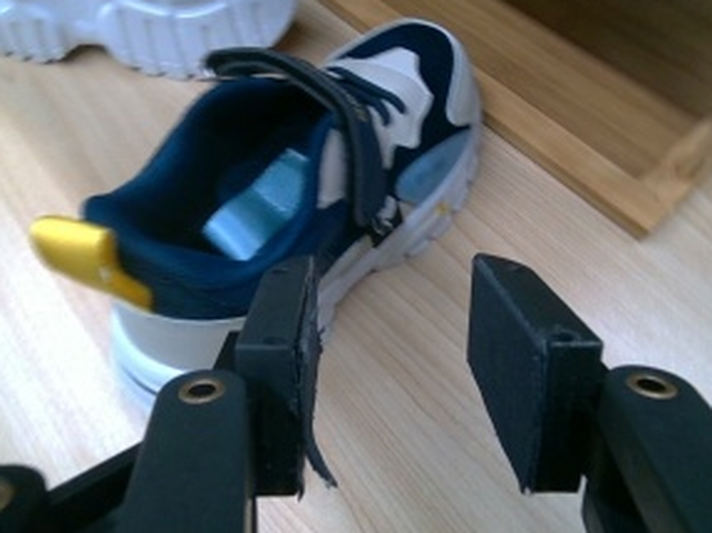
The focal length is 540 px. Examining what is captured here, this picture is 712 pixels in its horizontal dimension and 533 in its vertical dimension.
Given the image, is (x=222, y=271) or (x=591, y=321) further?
(x=591, y=321)

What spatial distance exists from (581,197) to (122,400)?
0.234 metres

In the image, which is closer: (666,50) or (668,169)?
(668,169)

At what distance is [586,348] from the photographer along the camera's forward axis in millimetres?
72

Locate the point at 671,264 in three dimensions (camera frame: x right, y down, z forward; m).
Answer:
(0.146, -0.001, 0.249)

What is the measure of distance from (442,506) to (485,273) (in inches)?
5.78

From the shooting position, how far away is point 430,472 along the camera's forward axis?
8.46 inches

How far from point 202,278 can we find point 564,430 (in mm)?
112

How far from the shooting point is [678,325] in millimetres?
236

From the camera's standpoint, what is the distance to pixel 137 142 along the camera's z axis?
0.977 feet

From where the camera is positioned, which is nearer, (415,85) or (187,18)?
(415,85)

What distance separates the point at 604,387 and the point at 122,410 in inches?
8.39

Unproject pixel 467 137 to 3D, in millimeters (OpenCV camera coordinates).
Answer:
(52, -60, 252)

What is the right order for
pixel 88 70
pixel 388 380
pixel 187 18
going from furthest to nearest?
pixel 88 70
pixel 187 18
pixel 388 380

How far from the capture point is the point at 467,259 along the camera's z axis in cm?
25.6

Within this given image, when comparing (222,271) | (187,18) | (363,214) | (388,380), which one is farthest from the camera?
(187,18)

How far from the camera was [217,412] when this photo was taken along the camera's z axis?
0.212 feet

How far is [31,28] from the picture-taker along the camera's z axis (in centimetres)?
30.7

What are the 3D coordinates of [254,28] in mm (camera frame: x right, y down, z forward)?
(-57, -133, 298)

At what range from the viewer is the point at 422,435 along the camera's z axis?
221 millimetres

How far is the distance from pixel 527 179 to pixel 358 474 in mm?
164

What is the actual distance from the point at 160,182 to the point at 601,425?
0.546 ft

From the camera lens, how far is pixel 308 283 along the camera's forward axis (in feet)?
0.312
